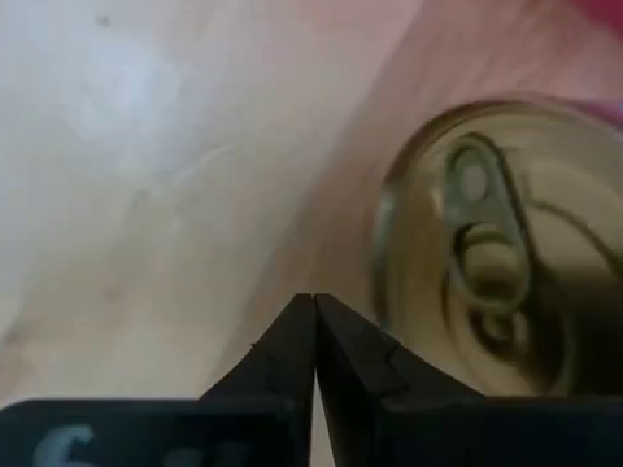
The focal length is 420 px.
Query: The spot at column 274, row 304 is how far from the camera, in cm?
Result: ~11.8 cm
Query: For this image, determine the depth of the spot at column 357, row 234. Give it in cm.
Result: ~12.1 cm
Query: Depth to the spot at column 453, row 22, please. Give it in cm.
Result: ~12.0 cm
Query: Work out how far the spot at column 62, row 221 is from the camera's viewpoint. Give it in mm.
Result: ~104 mm
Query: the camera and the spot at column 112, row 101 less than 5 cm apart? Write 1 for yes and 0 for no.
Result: 0
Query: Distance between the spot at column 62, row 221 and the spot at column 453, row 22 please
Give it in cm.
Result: ~11.9 cm
